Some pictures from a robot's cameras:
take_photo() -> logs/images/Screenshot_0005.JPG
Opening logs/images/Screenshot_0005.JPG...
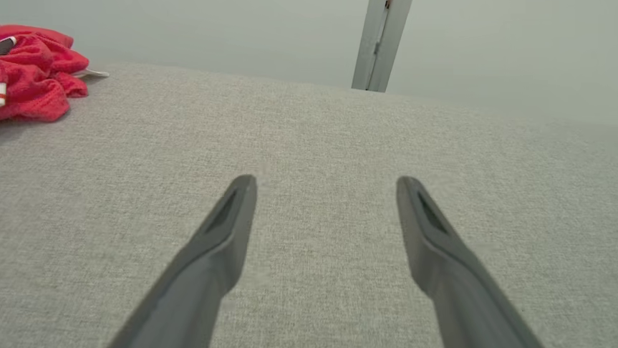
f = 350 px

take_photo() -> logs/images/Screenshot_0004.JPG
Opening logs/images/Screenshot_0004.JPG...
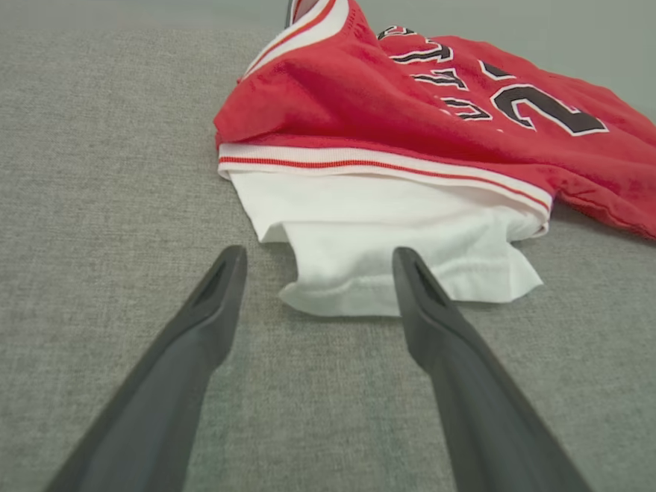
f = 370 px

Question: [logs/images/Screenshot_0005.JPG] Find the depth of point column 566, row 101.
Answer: Somewhere near 0.77 m.

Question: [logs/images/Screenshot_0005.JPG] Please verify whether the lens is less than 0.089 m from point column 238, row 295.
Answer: no

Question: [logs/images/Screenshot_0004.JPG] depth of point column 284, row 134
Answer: Estimated at 0.17 m.

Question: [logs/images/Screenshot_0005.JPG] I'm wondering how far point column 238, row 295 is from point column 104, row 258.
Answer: Around 0.08 m.

